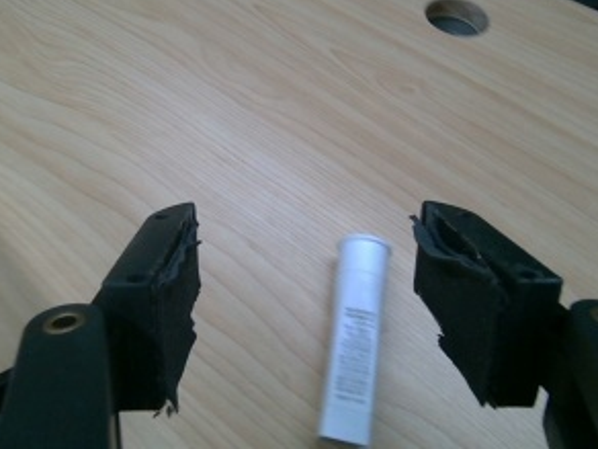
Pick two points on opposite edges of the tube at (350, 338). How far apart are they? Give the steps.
Real size ≈ 2.0 cm
Edges: (333, 337), (380, 342)
Size in the image = √((380 - 333)² + (342 - 337)²) = 47 px
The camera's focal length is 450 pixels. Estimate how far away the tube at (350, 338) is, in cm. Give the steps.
Distance from the camera = focal length × real size / size in the image = 450 × 2.0 / 47 = 19.1 cm
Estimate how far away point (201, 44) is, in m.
0.319
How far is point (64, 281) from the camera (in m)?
0.221
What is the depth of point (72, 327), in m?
0.066
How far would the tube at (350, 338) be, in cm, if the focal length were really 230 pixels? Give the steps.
Distance from the camera = focal length × real size / size in the image = 230 × 2.0 / 47 = 9.8 cm
